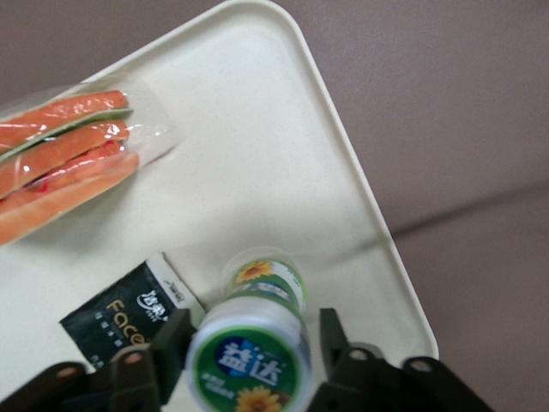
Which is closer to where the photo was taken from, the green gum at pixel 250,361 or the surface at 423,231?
green gum at pixel 250,361
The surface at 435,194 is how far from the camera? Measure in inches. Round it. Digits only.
8
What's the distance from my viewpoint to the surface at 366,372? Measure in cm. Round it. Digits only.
9
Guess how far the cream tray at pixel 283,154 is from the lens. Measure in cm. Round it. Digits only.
21
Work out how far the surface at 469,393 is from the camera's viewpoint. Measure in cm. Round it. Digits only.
9
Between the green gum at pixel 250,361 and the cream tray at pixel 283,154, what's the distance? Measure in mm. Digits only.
119
